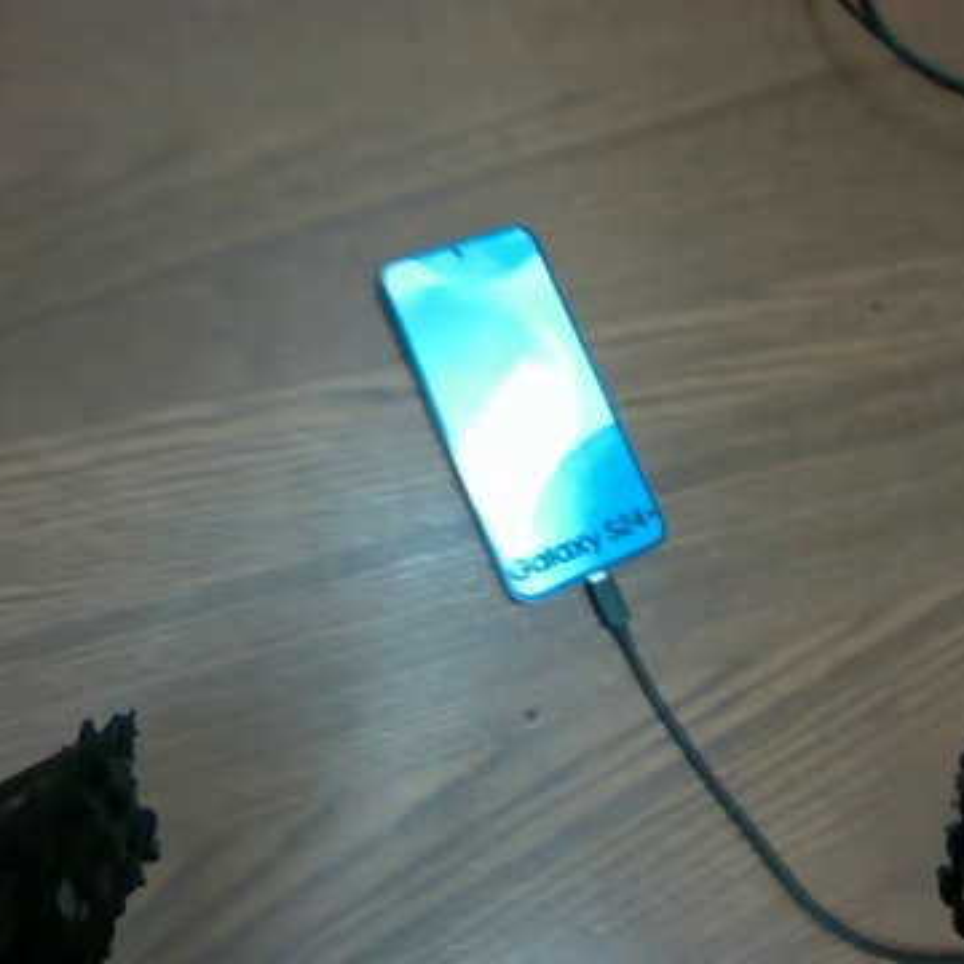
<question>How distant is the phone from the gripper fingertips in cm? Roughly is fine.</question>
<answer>About 29 cm</answer>
